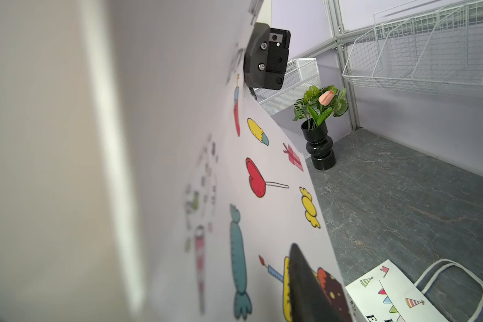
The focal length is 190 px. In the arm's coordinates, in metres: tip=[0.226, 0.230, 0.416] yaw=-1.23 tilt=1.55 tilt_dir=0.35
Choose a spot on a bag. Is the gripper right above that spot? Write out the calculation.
Bag: pixel (384, 296)
Where the gripper would land: below the image
Offset right in the image: about 0.100 m
Offset up in the image: about 0.148 m
Image right, in the arm's axes = (cos(yaw), sin(yaw)) = (cos(-1.23), sin(-1.23)) = (0.334, -0.942)
Image up, in the arm's axes = (-sin(yaw), cos(yaw)) = (0.942, 0.334)
Move = offset right * image right + offset up * image up = 0.100 * (0.334, -0.942) + 0.148 * (0.942, 0.334) = (0.173, -0.045) m
Goal = tip + move = (0.226, 0.230) + (0.173, -0.045) = (0.399, 0.185) m
Distance to move = sqrt(0.173^2 + (-0.045)^2) = 0.179 m
Lined up (within 0.02 m)? 0.179 >= 0.02, so no
